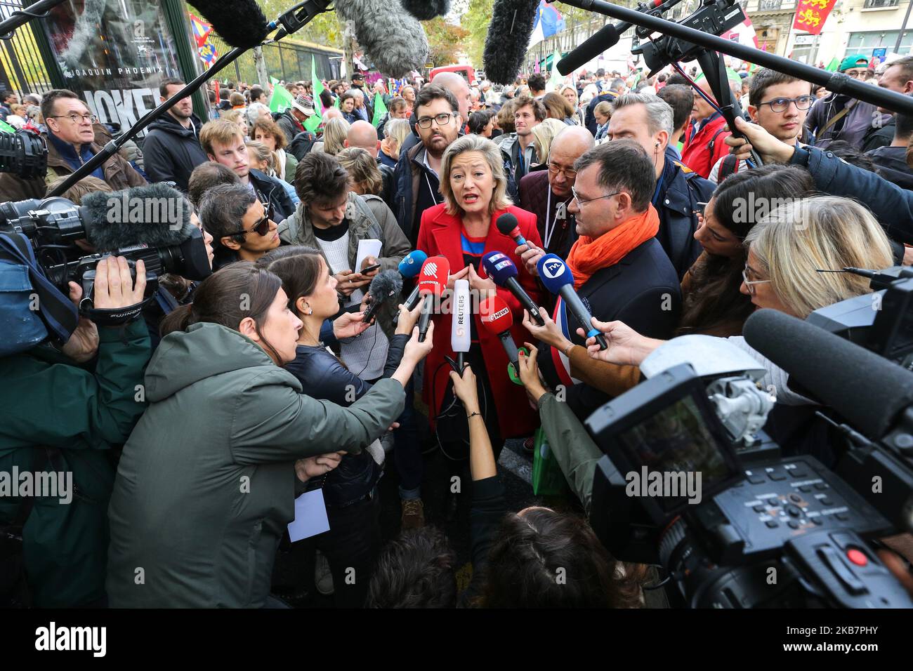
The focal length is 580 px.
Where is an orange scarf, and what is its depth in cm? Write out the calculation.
Position in the image: (611, 246)
Edge pixels: (571, 270), (658, 215)
Span in the image = √((658 − 571)² + (270 − 215)²) = 103 px
Real span ≈ 28.9 cm
Distance = focal length × real span ÷ span in the image = 580 × 28.9 ÷ 103 = 162.7 cm
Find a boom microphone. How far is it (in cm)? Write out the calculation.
Position in the image: (136, 217)
Edge pixels: (82, 220), (189, 215)
Span in the image = √((189 − 82)² + (220 − 215)²) = 107 px
Real span ≈ 24.5 cm
Distance = focal length × real span ÷ span in the image = 580 × 24.5 ÷ 107 = 132.8 cm
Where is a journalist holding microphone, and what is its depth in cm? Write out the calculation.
Position in the image: (225, 447)
Edge pixels: (161, 606), (288, 297)
Span in the image = √((288 − 161)² + (606 − 297)²) = 334 px
Real span ≈ 71.9 cm
Distance = focal length × real span ÷ span in the image = 580 × 71.9 ÷ 334 = 124.9 cm
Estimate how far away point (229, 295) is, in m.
1.41
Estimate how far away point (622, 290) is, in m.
1.57
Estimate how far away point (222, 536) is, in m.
1.23
